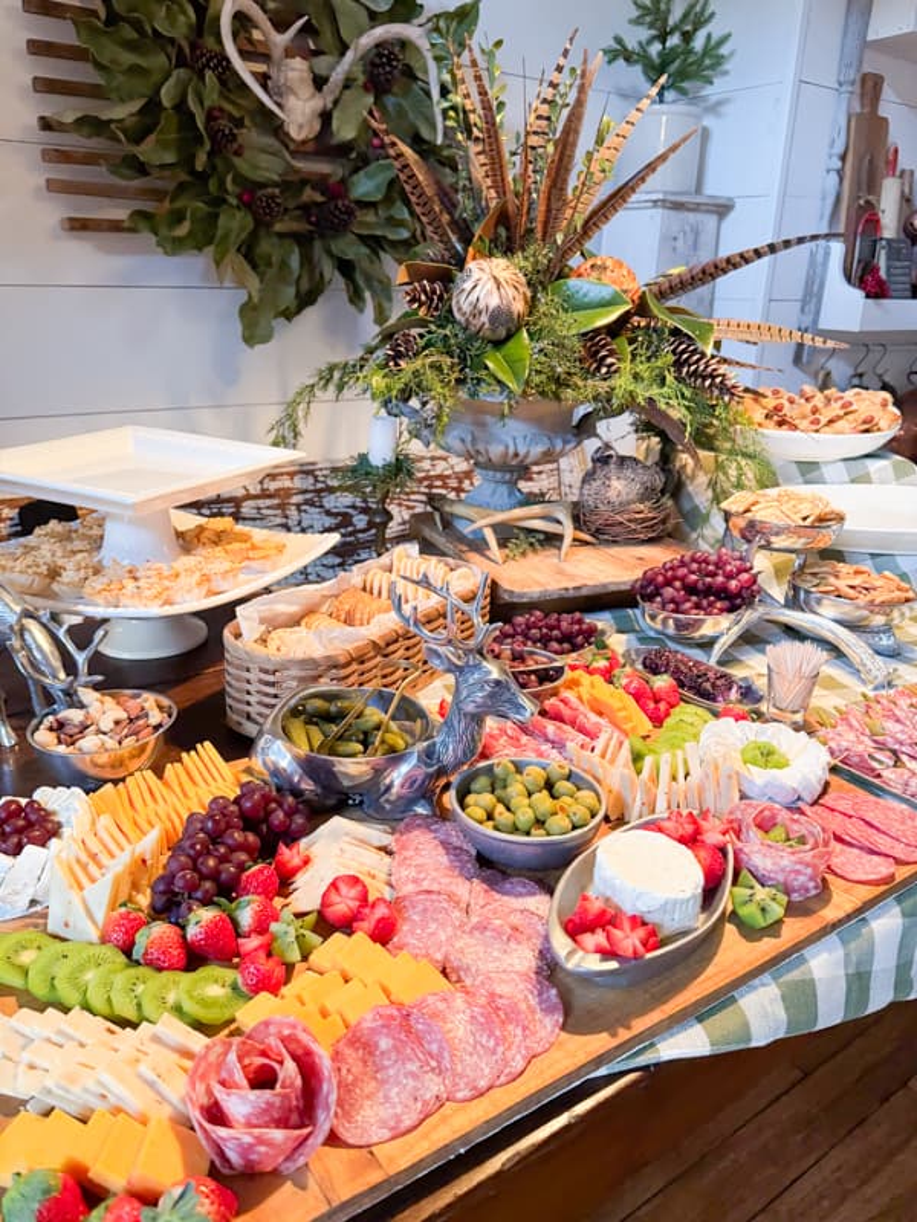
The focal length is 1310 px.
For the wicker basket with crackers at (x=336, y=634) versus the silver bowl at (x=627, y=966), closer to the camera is the silver bowl.
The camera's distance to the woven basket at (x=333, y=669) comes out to 144 cm.
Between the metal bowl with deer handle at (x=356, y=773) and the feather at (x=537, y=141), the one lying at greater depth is the feather.
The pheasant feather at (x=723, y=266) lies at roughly 187 cm from the camera.
